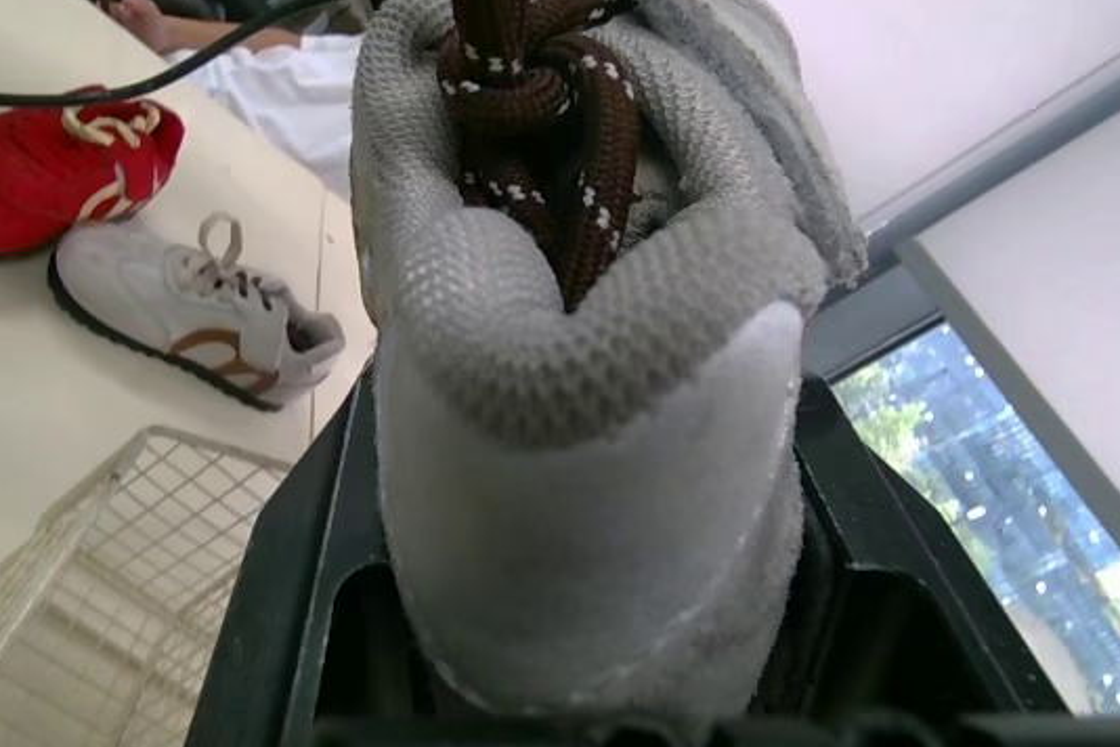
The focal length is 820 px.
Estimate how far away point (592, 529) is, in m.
0.07
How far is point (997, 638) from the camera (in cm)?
6.2
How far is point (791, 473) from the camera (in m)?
0.07
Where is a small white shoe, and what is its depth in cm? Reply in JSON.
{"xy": [185, 307], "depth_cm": 42.7}
